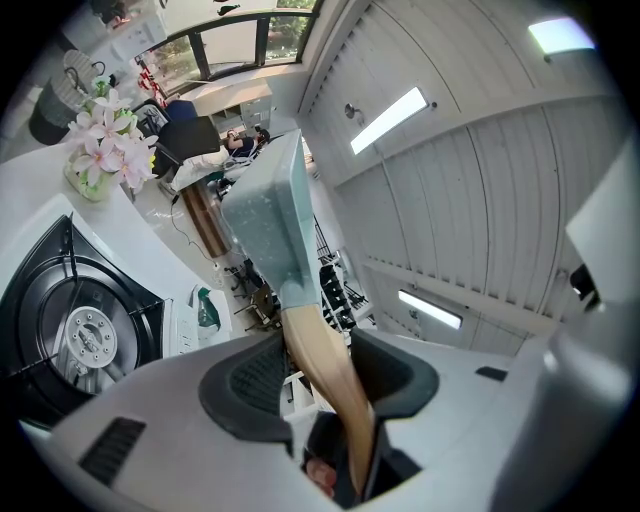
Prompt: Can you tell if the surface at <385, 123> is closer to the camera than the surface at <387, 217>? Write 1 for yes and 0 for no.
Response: 1

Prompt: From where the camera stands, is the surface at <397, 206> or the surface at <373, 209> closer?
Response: surface at <397, 206>

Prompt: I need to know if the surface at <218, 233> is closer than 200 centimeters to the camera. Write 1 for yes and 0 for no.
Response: 0

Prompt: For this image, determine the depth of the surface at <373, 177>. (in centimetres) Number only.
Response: 229

